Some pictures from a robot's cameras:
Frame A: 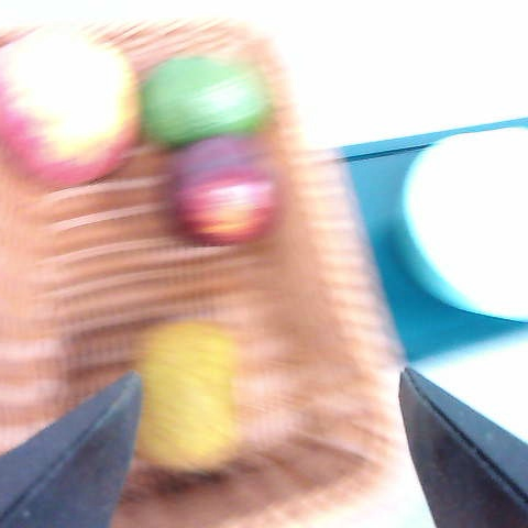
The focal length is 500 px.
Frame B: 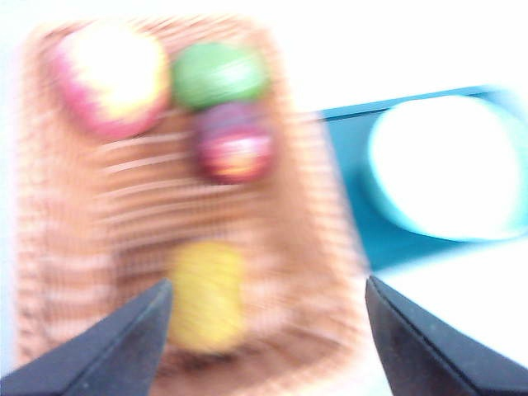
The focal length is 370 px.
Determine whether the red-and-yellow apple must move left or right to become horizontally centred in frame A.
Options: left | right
right
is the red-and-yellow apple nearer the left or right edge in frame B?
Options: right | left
left
